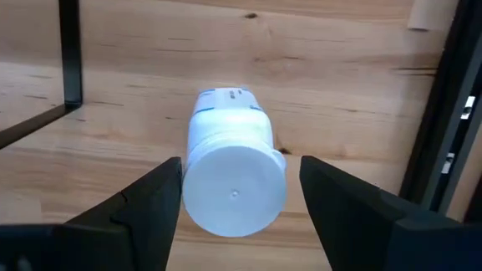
| side shift to align with the white bottle located at (234, 181) | left by 0.5 cm |
| the white bottle located at (234, 181) depth | 9.6 cm |
